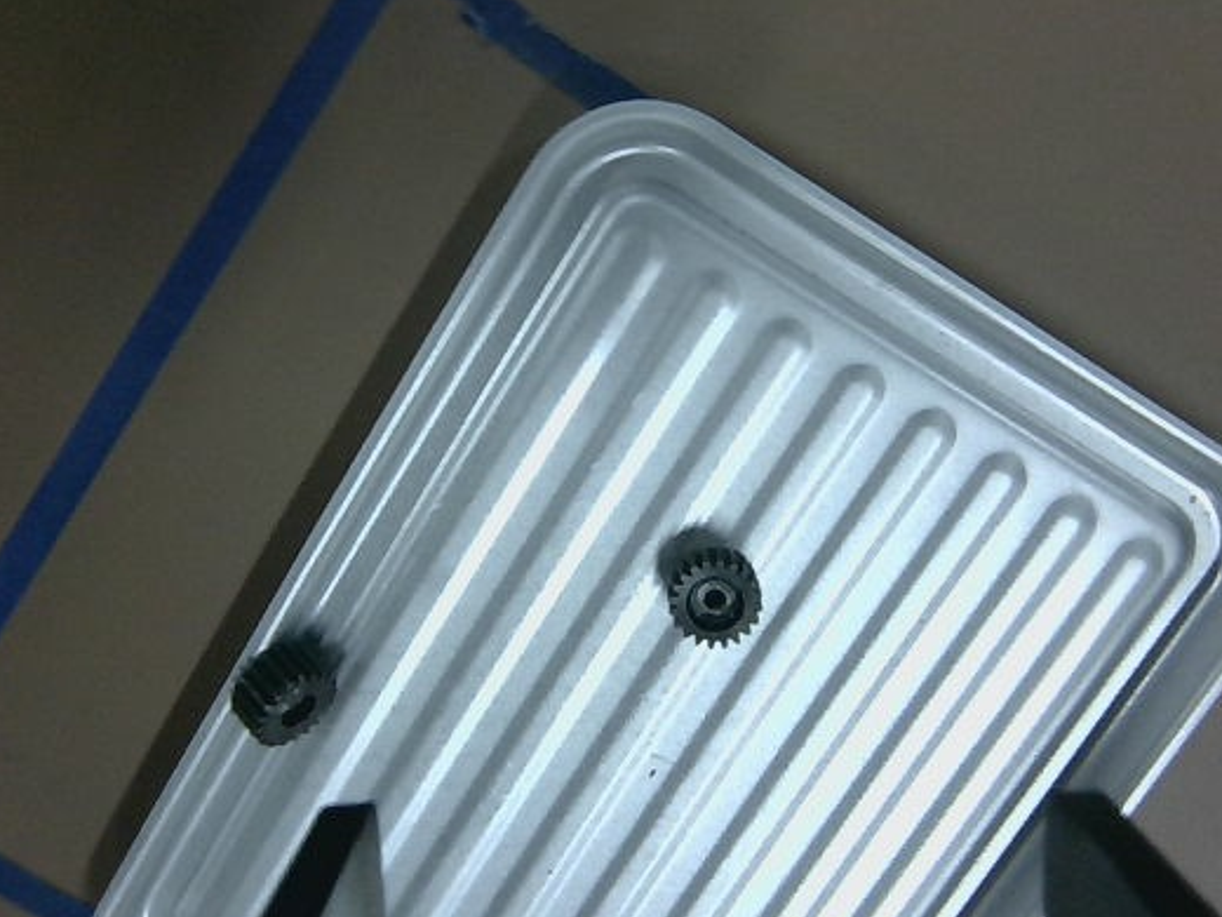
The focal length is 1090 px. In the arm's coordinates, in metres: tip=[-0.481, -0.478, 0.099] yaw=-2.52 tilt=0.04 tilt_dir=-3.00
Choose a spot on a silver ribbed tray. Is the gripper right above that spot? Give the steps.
Silver ribbed tray: at (1021, 574)
Going straight down, the gripper lands at: (662, 616)
Offset right in the image ~ 0.085 m
Offset up in the image ~ 0.008 m
Image right, in the arm's axes = (cos(yaw), sin(yaw)) = (cos(-2.52), sin(-2.52)) = (-0.813, -0.582)
Image up, in the arm's axes = (-sin(yaw), cos(yaw)) = (0.582, -0.813)
Move = offset right * image right + offset up * image up = 0.085 * (-0.813, -0.582) + 0.008 * (0.582, -0.813) = (-0.064, -0.056) m
Target = tip + move = (-0.481, -0.478) + (-0.064, -0.056) = (-0.545, -0.534) m
Distance to move = sqrt((-0.064)**2 + (-0.056)**2) = 0.085 m
Lined up (within 0.02 m)? 0.085 >= 0.02, so no
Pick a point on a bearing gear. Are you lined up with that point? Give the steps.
Bearing gear: at (710, 586)
Going straight down, the gripper lands at: (662, 616)
Offset right in the image ~ 0.011 m
Offset up in the image ~ 0.009 m
Image right, in the arm's axes = (cos(yaw), sin(yaw)) = (cos(-2.52), sin(-2.52)) = (-0.813, -0.582)
Image up, in the arm's axes = (-sin(yaw), cos(yaw)) = (0.582, -0.813)
Move = offset right * image right + offset up * image up = 0.011 * (-0.813, -0.582) + 0.009 * (0.582, -0.813) = (-0.004, -0.014) m
Target = tip + move = (-0.481, -0.478) + (-0.004, -0.014) = (-0.485, -0.492) m
Distance to move = sqrt((-0.004)**2 + (-0.014)**2) = 0.015 m
Lined up (within 0.02 m)? 0.015 < 0.02, so yes
